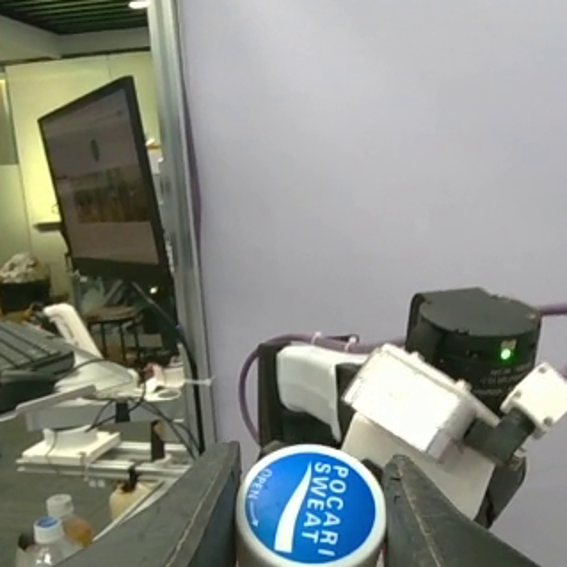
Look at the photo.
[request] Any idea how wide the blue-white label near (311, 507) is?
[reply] 2.4 cm.
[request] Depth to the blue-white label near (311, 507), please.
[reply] 12.9 cm.
